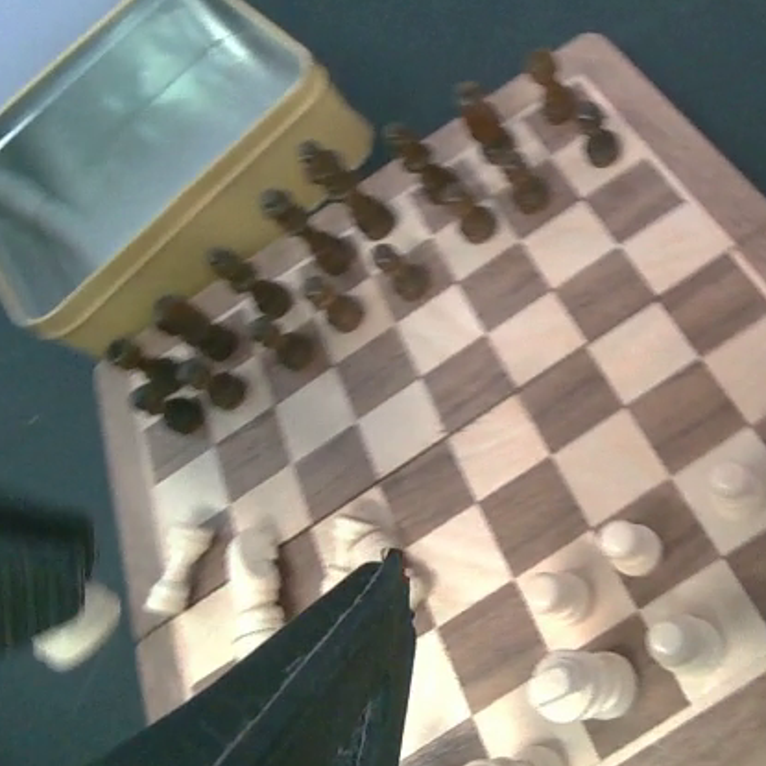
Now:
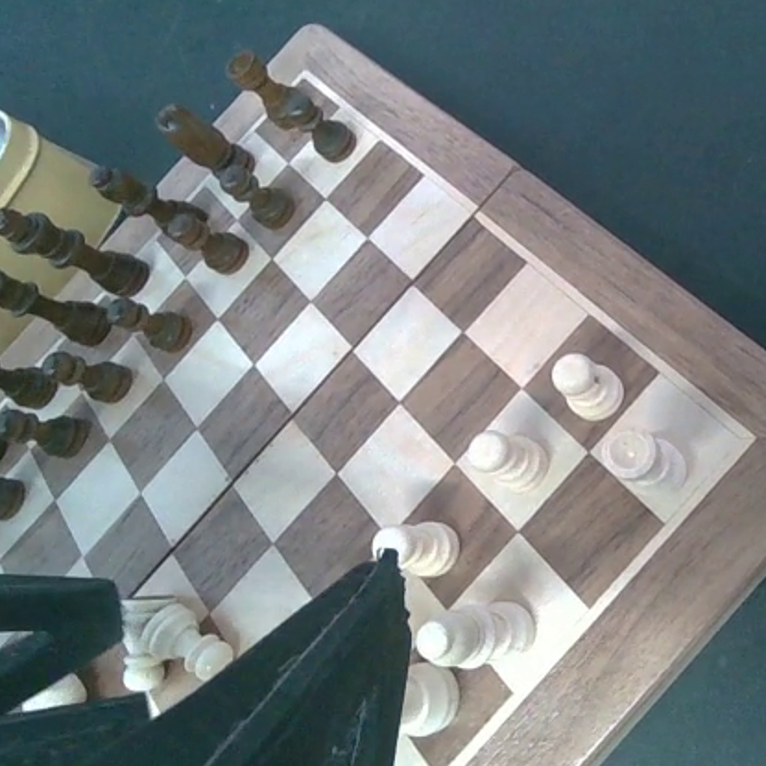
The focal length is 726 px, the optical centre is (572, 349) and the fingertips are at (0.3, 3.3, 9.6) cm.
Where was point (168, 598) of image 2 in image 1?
[371, 524]
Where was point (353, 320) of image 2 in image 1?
[591, 318]
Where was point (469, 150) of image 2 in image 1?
[735, 190]
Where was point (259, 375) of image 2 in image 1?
[489, 345]
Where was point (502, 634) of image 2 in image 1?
[690, 646]
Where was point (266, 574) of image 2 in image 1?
[466, 529]
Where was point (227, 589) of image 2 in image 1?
[425, 532]
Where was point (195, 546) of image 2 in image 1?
[401, 484]
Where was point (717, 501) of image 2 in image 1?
out of view
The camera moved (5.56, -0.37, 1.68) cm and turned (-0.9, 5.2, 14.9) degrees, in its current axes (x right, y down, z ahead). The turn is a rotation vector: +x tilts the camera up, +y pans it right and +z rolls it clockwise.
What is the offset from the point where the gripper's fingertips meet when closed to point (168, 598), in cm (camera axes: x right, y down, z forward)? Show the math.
In image 1: (371, 524)
Lens distortion: small
Without the rotation = (371, 524) rotated by (0.9, -5.2, -14.9) degrees = (352, 572)
Disparity in x = 352 − 168 = 184 px
Pixels from centre = 352 − 572 = -220 px
Depth = (focal length × move right − pixels from centre × move ahead) / disparity = (726 × 5.56 − (-220) × 1.68) / 184 = (4036.56 − (-369.6)) / 184 = 4406.16 / 184 = 23.9 cm
Right of the camera ≈ -13.4 cm
Down from the camera ≈ 8.4 cm
From the fingertips = (right, down, depth) − fingertips = (-13.4, 8.4, 23.9) − (0.3, 3.3, 9.6) = (-13.7, 5.1, 14.3) cm
If I closed now, would that point be between the fingertips? no
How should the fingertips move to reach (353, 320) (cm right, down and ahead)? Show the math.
In image 1: (591, 318)
Lens distortion: small
Without the rotation = (591, 318) rotated by (0.9, -5.2, -14.9) degrees = (516, 311)
Disparity in x = 516 − 353 = 163 px
Pixels from centre = 516 − 572 = -56 px
Depth = (focal length × move right − pixels from centre × move ahead) / disparity = (726 × 5.56 − (-56) × 1.68) / 163 = (4036.56 − (-94.08)) / 163 = 4130.64 / 163 = 25.3 cm
Right of the camera = (x − centre x) × depth / focal length = (353 − 572) × 25.3 / 726 = -7.6 cm
Down from the camera = (y − centre y) × depth / focal length = (320 − 349) × 25.3 / 726 = -1.0 cm
From the fingertips = (right, down, depth) − fingertips = (-7.6, -1.0, 25.3) − (0.3, 3.3, 9.6) = (-7.9, -4.3, 15.7) cm
If I closed now, would that point be between the fingertips? no
